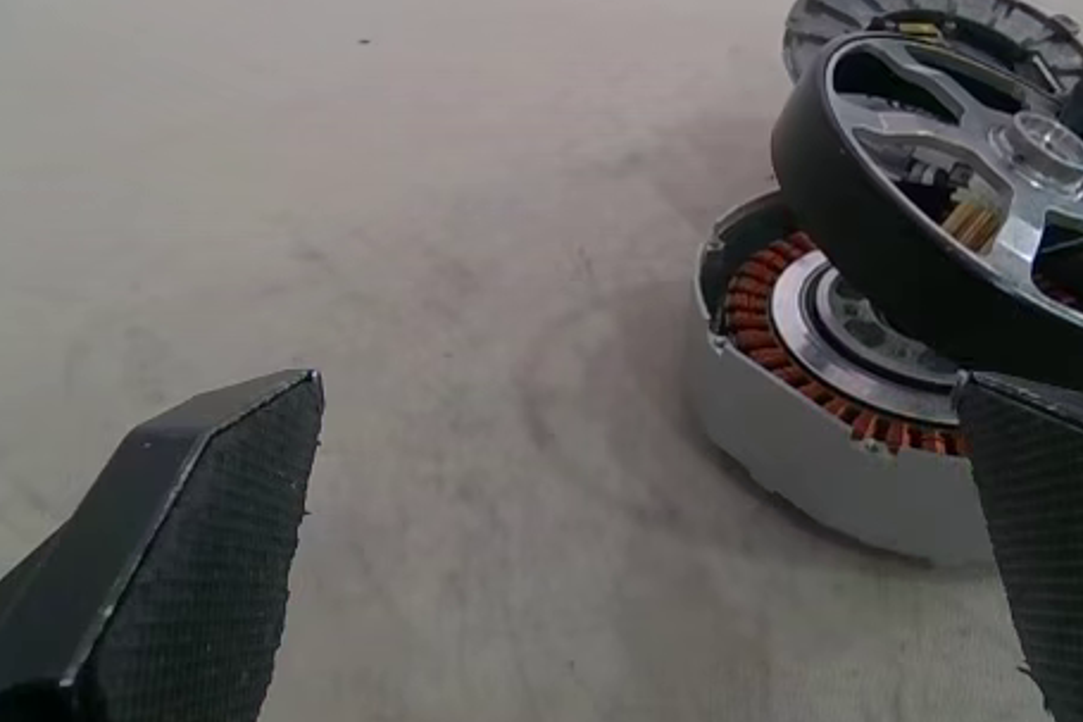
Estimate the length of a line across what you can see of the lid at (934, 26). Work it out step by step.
Actual size ≈ 6.8 cm
Opposite edges: (785, 18), (1077, 34)
Apparent size = sqrt((1077 - 785)^2 + (34 - 18)^2) = 292 px
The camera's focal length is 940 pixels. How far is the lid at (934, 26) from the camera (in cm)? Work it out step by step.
Depth = focal length * actual size / apparent size = 940 * 6.8 / 292 = 21.9 cm
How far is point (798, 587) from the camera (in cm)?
14.5
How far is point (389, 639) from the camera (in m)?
0.135
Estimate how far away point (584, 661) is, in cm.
13.3
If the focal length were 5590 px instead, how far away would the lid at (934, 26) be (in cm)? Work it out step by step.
Depth = focal length * actual size / apparent size = 5590 * 6.8 / 292 = 130.2 cm
